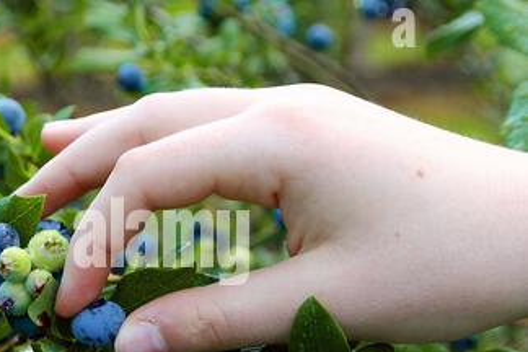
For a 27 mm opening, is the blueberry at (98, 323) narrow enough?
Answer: yep
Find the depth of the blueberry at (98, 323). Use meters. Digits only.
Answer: 0.408
